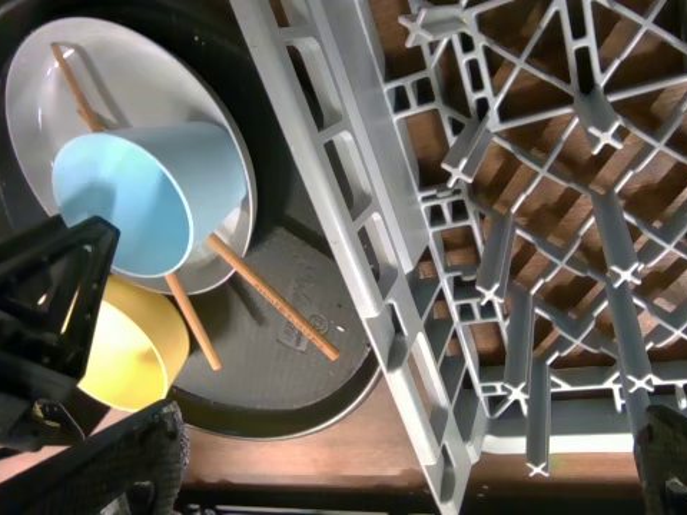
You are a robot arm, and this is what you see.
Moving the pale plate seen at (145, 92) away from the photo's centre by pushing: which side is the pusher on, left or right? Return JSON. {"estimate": "right"}
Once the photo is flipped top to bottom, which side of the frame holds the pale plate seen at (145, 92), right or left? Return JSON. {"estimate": "left"}
